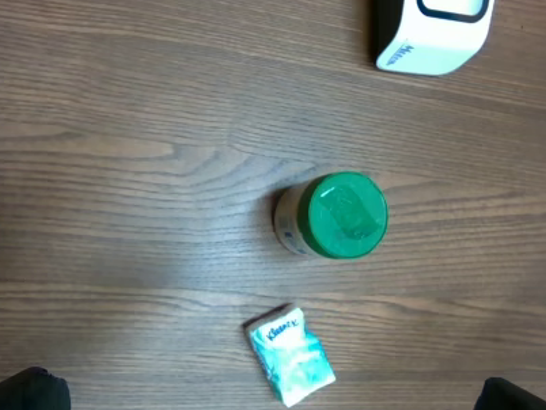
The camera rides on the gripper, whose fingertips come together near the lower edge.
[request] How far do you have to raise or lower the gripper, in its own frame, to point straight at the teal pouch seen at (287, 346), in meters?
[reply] Move the gripper 0.172 meters down.
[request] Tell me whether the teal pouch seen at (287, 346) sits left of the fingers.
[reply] no
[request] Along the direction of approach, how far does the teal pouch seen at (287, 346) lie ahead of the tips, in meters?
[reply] Around 0.221 meters forward.
